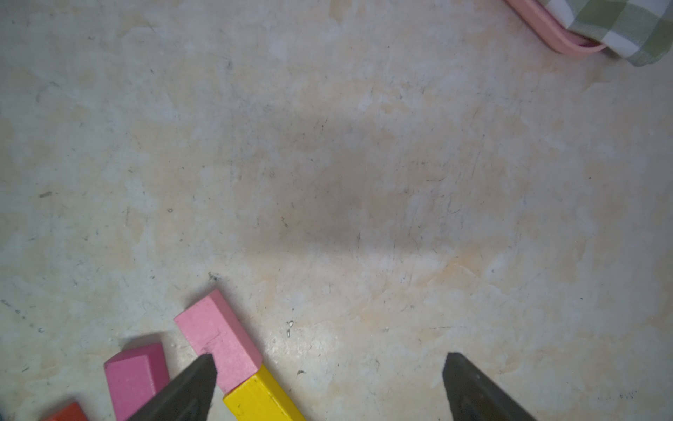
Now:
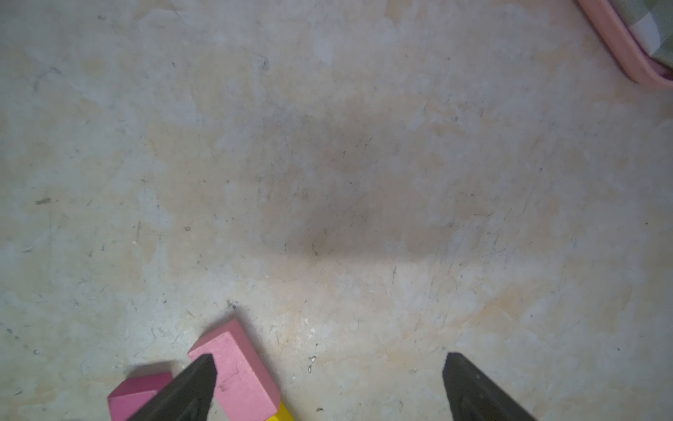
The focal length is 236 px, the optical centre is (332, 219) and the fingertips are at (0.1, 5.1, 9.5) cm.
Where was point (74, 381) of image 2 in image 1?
[75, 356]
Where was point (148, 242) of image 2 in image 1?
[136, 224]
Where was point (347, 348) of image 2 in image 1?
[321, 311]
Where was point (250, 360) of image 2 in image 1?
[231, 325]
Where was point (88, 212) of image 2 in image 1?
[83, 201]
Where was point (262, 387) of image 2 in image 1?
[242, 348]
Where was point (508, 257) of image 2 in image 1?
[463, 217]
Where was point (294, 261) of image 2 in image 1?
[267, 234]
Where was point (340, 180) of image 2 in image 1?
[302, 158]
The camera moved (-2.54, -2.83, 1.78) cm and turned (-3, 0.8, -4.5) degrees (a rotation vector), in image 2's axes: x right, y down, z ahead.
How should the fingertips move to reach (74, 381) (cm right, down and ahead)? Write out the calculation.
Match in image 1: (75, 356)
Lens distortion: small
Corrected for the turn = (75, 356) rotated by (3, -0.8, 4.5) degrees = (65, 322)
Disparity in y = 322 - 381 = -59 px
Pixels from centre = 322 - 219 = 103 px
Depth = (focal length * move down - pixels from centre * move ahead) / disparity = (236 * (-2.83) - 103 * 1.78) / (-59) = (-667.88 - 183.34) / (-59) = -851.22 / (-59) = 14.4 cm
Right of the camera ≈ -15.8 cm
Down from the camera ≈ 9.2 cm
Offset = (right, down, depth) - fingertips = (-15.8, 9.2, 14.4) - (0.1, 5.1, 9.5) = (-15.9, 4.1, 4.9) cm
Would closing now pinch that exact spot? no
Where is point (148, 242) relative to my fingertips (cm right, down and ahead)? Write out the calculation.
Match in image 1: (136, 224)
Lens distortion: small
Corrected for the turn = (136, 224) rotated by (3, -0.8, 4.5) degrees = (131, 196)
Disparity in y = 196 - 242 = -46 px
Pixels from centre = 196 - 219 = -23 px
Depth = (focal length * move down - pixels from centre * move ahead) / disparity = (236 * (-2.83) - (-23) * 1.78) / (-46) = (-667.88 - (-40.94)) / (-46) = -626.94 / (-46) = 13.6 cm
Right of the camera ≈ -10.7 cm
Down from the camera ≈ 1.2 cm
Offset = (right, down, depth) - fingertips = (-10.7, 1.2, 13.6) - (0.1, 5.1, 9.5) = (-10.8, -3.9, 4.1) cm
Would closing now pinch that exact spot? no
